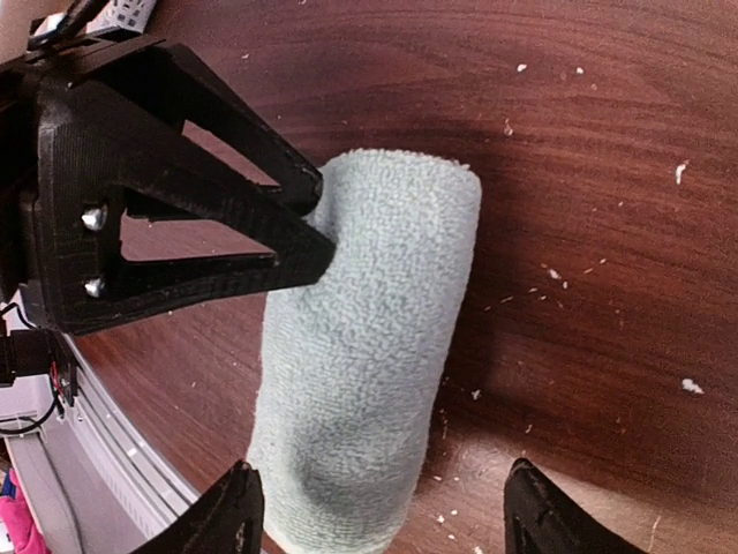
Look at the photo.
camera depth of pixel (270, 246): 0.099 metres.
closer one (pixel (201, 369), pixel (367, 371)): Pixel (367, 371).
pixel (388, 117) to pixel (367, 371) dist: 0.101 metres.
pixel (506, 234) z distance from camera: 0.127 metres.
